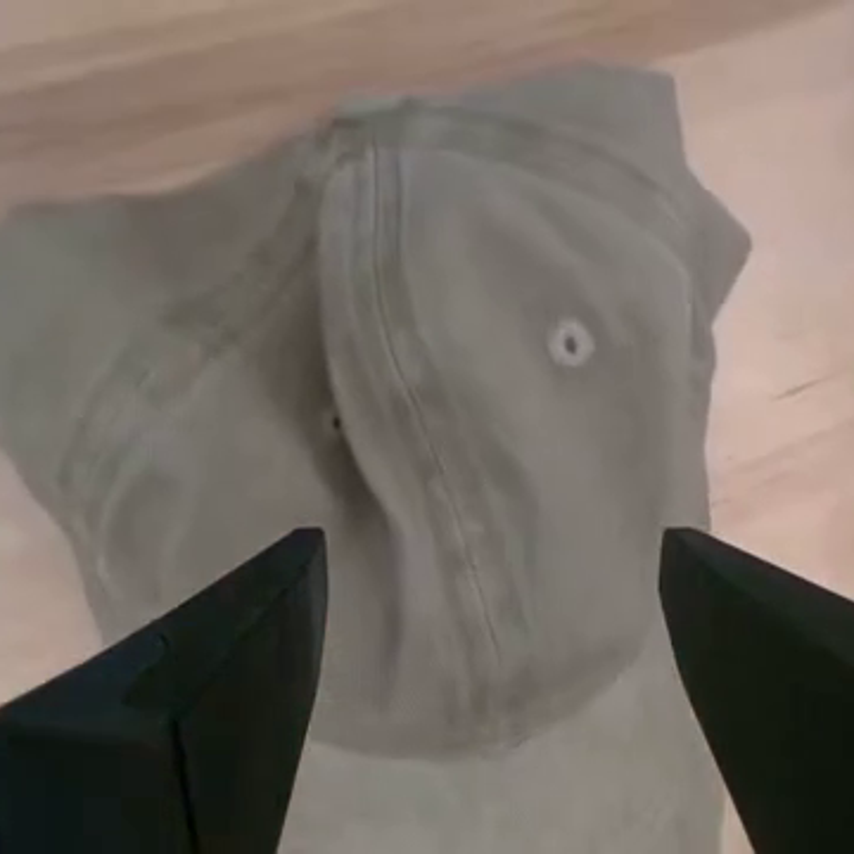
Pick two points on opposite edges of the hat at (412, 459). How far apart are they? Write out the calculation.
Actual span: about 13.2 cm
Endpoints: (13, 459), (703, 459)
Span in the image = 703 - 13 = 690 px
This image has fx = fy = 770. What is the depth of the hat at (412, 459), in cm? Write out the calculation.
Distance from the camera = focal length * actual span / span in the image = 770 * 13.2 / 690 = 14.7 cm
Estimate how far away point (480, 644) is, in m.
0.137
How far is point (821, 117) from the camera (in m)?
0.214
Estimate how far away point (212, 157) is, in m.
0.181
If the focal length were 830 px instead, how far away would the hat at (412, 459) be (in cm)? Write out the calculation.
Distance from the camera = focal length * actual span / span in the image = 830 * 13.2 / 690 = 15.9 cm
